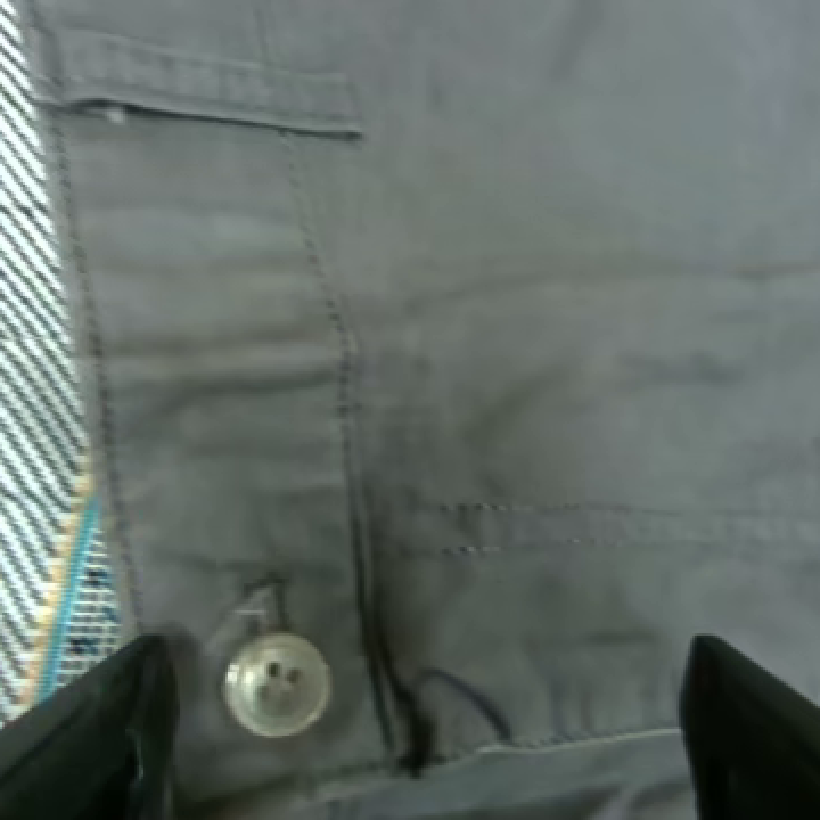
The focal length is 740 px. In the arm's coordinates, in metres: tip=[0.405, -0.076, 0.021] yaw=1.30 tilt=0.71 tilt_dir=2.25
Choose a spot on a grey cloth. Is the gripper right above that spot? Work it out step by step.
Grey cloth: at (620, 306)
Spot straight below the gripper: (354, 633)
Gap right in the picture ~ 0.062 m
Gap up in the picture ~ 0.063 m
Picture right, in the arm's axes = (cos(yaw), sin(yaw)) = (cos(1.30), sin(1.30)) = (0.267, 0.964)
Picture up, in the arm's axes = (-sin(yaw), cos(yaw)) = (-0.964, 0.267)
Move = gap right * picture right + gap up * picture up = 0.062 * (0.267, 0.964) + 0.063 * (-0.964, 0.267) = (-0.044, 0.077) m
Target = tip + move = (0.405, -0.076) + (-0.044, 0.077) = (0.361, 0.001) m
Distance to move = sqrt((-0.044)**2 + 0.077**2) = 0.089 m
Lined up (within 0.02 m)? 0.089 >= 0.02, so no
